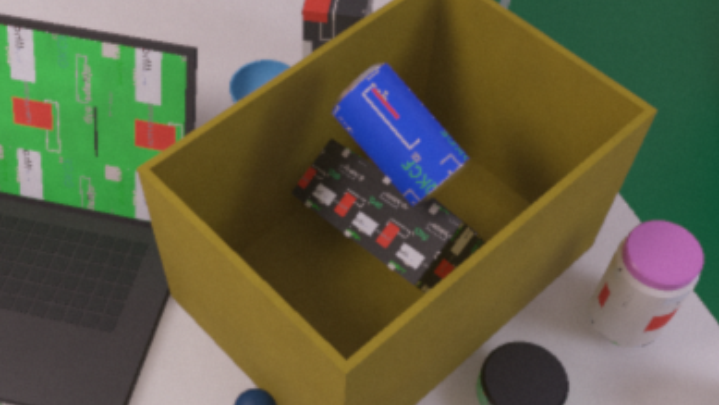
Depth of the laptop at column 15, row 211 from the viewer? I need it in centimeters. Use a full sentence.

The laptop at column 15, row 211 is at a depth of 97.2cm.

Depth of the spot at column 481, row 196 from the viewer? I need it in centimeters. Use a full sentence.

The spot at column 481, row 196 is at a depth of 102.0cm.

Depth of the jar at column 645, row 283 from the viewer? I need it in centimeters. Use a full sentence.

The jar at column 645, row 283 is at a depth of 82.6cm.

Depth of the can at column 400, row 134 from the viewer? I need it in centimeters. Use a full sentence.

The can at column 400, row 134 is at a depth of 78.4cm.

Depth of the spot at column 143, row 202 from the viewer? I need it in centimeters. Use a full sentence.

The spot at column 143, row 202 is at a depth of 95.2cm.

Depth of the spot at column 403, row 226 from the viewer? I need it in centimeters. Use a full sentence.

The spot at column 403, row 226 is at a depth of 84.1cm.

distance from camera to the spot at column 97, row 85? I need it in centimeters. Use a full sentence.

The spot at column 97, row 85 appears at a camera distance of 90.0cm.

